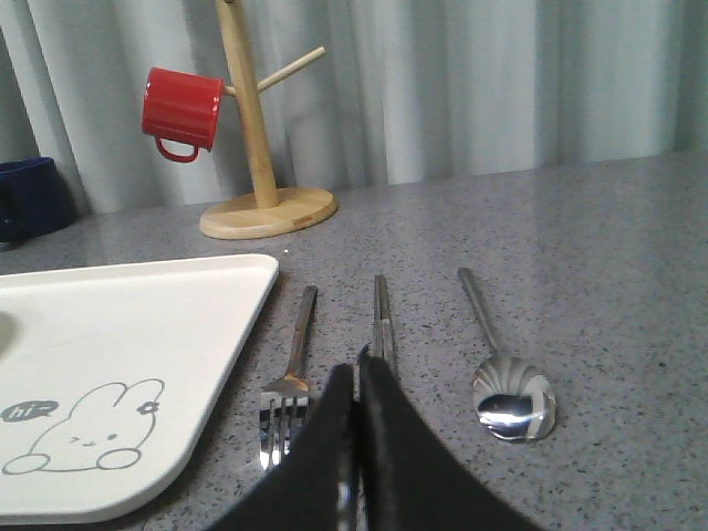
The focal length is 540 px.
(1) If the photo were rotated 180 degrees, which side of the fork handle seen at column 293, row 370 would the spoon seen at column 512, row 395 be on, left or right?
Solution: Left.
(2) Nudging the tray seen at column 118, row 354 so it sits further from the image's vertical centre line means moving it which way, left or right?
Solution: Left.
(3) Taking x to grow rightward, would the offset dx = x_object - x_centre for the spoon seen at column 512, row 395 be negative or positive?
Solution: Positive.
